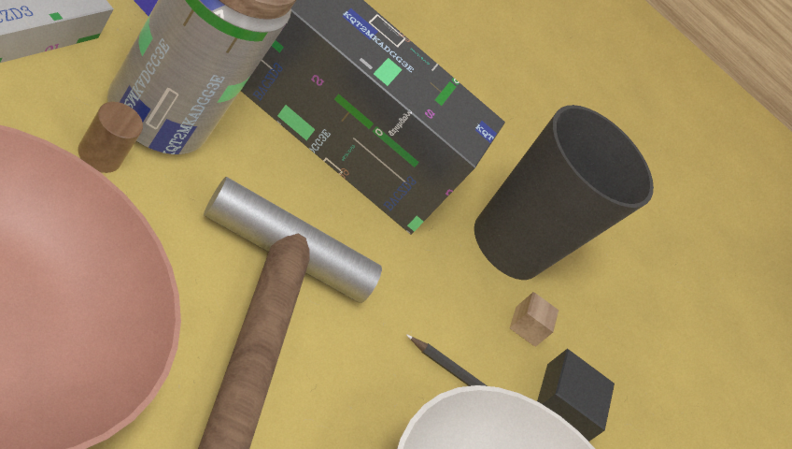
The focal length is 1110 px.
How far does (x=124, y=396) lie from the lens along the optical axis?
20.84 inches

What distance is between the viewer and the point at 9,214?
574 millimetres

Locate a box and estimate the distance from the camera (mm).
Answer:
(373, 107), 711 mm

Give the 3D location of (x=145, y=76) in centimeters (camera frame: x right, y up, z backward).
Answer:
(-14.3, 8.5, -63.1)

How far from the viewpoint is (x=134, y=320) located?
22.25 inches

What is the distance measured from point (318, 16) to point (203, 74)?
11.8 centimetres

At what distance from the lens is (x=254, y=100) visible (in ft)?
2.442

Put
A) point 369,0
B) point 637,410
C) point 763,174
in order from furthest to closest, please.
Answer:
point 763,174 → point 369,0 → point 637,410

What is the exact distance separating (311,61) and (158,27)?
12.3 cm

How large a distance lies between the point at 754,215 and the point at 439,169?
1.487 ft

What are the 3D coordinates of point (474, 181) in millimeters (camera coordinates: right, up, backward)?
(59, 33, -833)

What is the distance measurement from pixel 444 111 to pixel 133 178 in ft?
0.674

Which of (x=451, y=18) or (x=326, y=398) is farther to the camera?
(x=451, y=18)

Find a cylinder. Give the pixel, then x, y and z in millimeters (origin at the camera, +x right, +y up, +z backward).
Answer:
(110, 137), at (-159, 49, -615)

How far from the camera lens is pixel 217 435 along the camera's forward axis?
0.548m

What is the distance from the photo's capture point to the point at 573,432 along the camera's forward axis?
2.127 feet

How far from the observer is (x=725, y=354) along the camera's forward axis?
2.889 feet

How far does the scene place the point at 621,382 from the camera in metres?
0.787

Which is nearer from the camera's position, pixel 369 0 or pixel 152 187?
pixel 152 187
